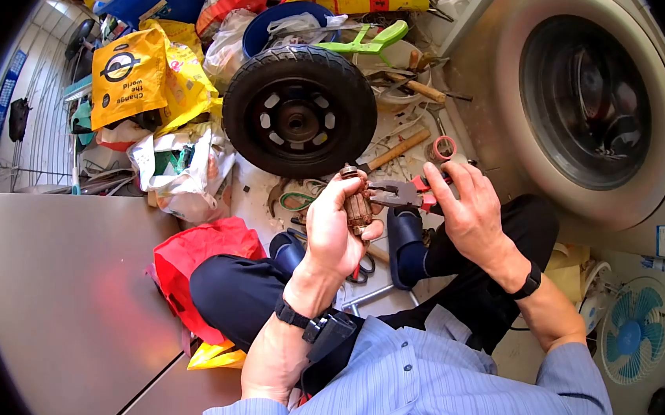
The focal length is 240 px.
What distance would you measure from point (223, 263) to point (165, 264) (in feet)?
0.800

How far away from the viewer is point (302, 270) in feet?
0.883

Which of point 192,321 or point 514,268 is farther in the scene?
point 192,321

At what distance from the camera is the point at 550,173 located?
36.6 centimetres

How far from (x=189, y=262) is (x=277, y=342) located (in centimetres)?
28.6

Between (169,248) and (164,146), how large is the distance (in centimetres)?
41.1

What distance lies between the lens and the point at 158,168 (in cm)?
68.0

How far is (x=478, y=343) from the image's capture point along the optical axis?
332 millimetres

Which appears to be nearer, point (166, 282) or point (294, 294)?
point (294, 294)

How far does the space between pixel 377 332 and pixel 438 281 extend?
18.39 inches

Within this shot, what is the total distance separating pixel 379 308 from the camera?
76.3cm

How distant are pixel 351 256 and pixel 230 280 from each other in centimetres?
17.5

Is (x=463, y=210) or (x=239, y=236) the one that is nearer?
(x=463, y=210)

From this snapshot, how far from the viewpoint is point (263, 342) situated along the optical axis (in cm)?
28.4

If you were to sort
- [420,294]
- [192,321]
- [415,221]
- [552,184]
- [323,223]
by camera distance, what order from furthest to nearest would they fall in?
[420,294] > [415,221] > [192,321] > [552,184] > [323,223]

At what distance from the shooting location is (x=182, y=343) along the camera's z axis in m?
0.503

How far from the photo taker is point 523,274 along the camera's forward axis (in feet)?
0.840

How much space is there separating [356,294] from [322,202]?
0.585 m

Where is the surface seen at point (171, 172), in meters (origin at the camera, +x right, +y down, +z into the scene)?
(-0.505, -0.112, 0.633)

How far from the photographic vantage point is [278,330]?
0.279m

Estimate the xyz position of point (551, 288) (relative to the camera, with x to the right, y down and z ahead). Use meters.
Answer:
(0.331, 0.121, 0.238)

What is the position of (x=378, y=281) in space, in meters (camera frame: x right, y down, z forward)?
(0.148, 0.242, 0.761)

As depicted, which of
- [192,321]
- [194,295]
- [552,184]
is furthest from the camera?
[192,321]
